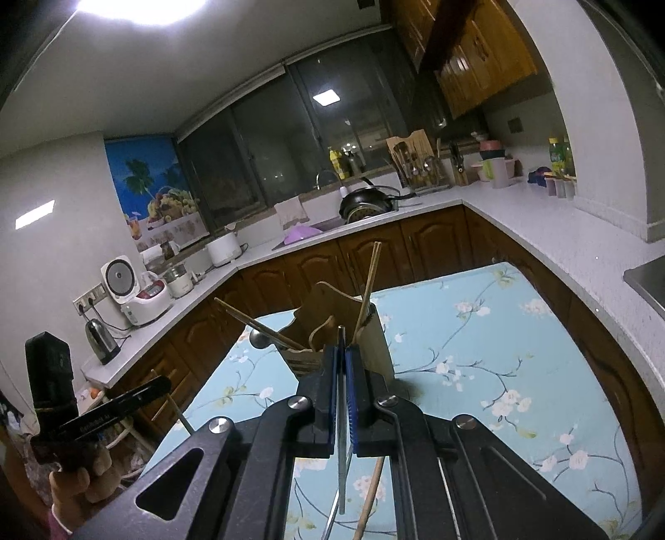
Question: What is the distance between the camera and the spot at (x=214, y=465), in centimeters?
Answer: Roughly 4.8 centimeters.

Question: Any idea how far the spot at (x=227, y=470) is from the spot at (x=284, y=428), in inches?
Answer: I get 0.9 inches.

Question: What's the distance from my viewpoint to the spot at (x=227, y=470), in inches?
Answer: 2.0 inches.

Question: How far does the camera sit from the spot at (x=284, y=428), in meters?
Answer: About 0.065 meters from the camera.

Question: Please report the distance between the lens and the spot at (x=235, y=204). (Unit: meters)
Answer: Estimated at 2.053 meters.

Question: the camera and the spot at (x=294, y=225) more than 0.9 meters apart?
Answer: Yes

